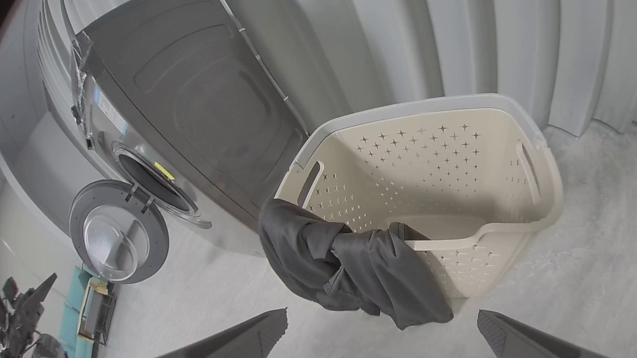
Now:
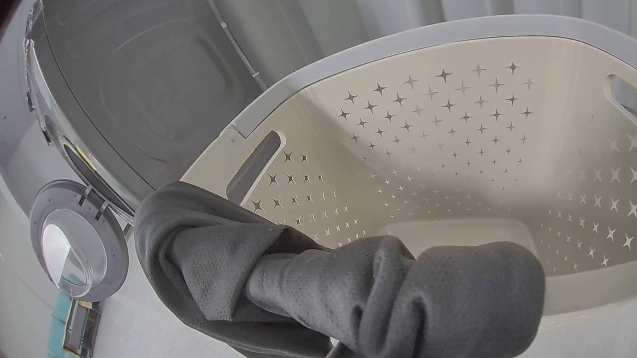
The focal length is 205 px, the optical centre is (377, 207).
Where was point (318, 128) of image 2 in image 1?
[343, 156]
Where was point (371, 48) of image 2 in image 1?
[377, 112]
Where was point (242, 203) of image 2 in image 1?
[304, 207]
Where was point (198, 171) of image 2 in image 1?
[283, 191]
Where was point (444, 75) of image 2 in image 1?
[421, 130]
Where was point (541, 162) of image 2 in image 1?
[489, 181]
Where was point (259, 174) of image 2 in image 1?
[310, 189]
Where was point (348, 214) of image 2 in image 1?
[360, 210]
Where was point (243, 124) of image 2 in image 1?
[301, 160]
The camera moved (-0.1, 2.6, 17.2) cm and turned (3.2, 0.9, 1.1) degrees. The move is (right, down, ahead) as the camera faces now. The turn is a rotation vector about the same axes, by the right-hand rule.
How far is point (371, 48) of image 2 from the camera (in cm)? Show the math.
Match in image 1: (377, 112)
Lens distortion: too large to triangulate
Depth by eye: about 19.9 cm
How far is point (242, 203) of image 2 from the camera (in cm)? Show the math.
Match in image 1: (304, 207)
Lens distortion: too large to triangulate
Depth by eye: about 18.5 cm
